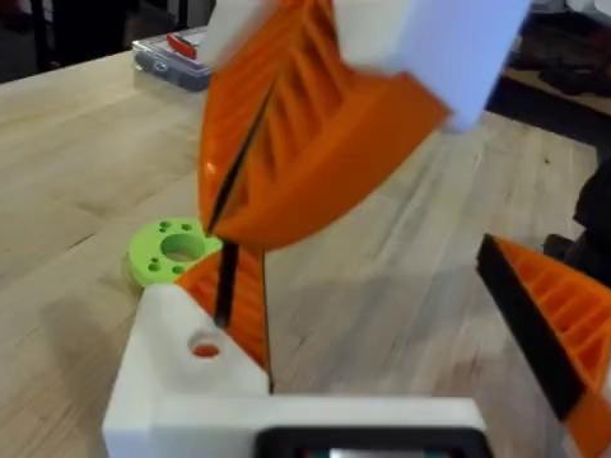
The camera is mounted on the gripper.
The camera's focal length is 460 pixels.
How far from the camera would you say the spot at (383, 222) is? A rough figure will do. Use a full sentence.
The z-distance from the camera to the spot at (383, 222) is 0.53 metres.
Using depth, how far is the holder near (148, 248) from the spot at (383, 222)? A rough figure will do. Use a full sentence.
The holder near (148, 248) and the spot at (383, 222) sit about 0.27 metres from each other.
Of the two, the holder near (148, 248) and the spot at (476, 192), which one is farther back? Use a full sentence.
Of the holder near (148, 248) and the spot at (476, 192), the one farther from the camera is the spot at (476, 192).
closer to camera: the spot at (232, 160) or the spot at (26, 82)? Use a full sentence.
Weighing the spot at (232, 160) against the spot at (26, 82) for camera distance, the nearer is the spot at (232, 160).
